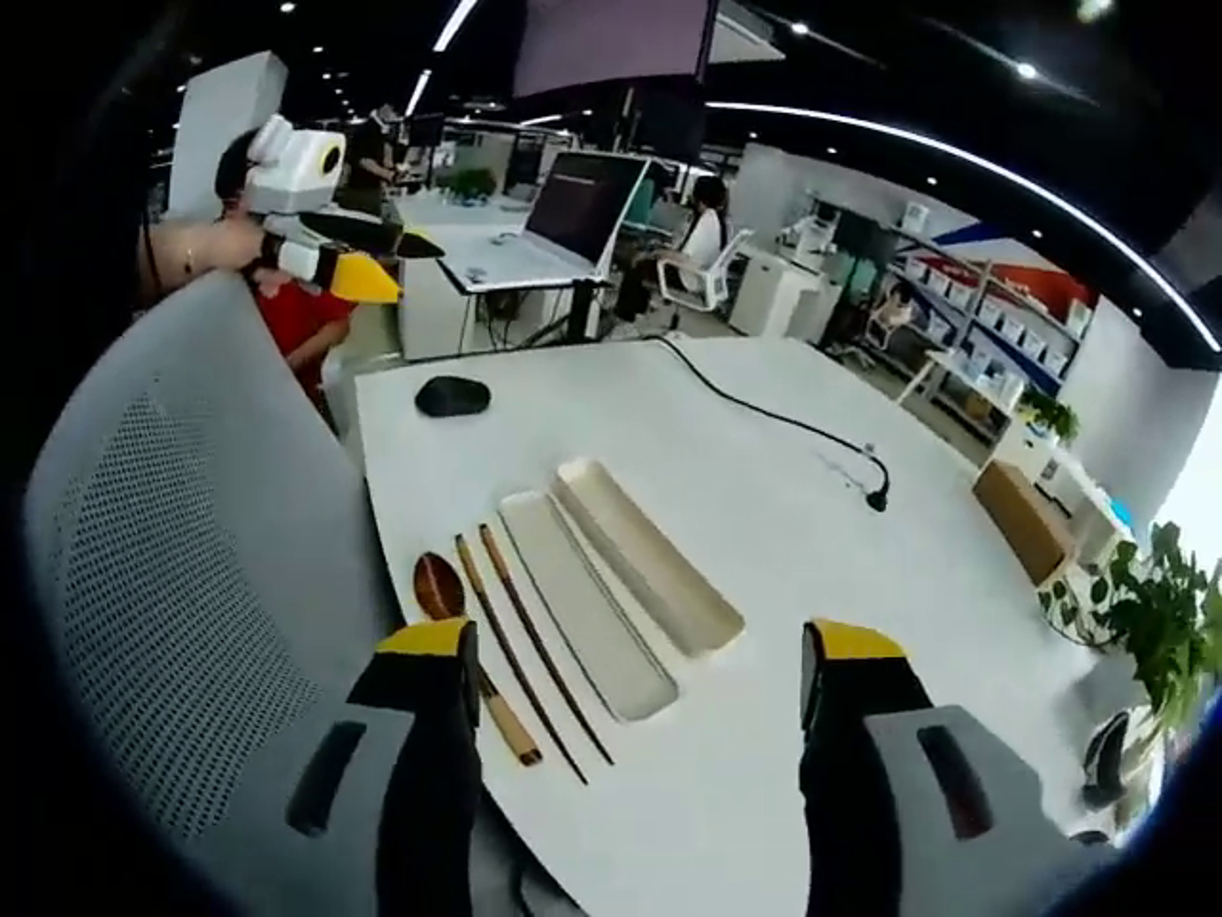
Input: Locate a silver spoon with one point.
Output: Not found
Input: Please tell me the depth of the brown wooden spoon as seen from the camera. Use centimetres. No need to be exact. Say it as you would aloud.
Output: Twenty-eight centimetres
